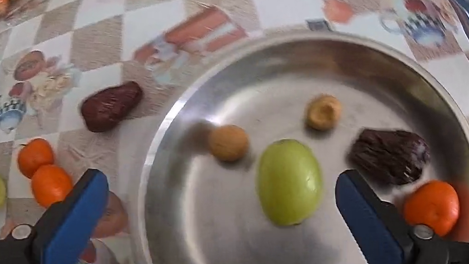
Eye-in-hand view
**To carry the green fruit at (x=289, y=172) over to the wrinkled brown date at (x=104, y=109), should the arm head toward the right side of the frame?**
no

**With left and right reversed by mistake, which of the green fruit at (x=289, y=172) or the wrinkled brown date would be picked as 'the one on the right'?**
the wrinkled brown date

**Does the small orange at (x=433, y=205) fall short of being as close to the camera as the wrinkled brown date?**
no

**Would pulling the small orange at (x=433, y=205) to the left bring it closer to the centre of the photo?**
yes

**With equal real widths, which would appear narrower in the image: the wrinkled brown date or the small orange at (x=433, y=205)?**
the wrinkled brown date

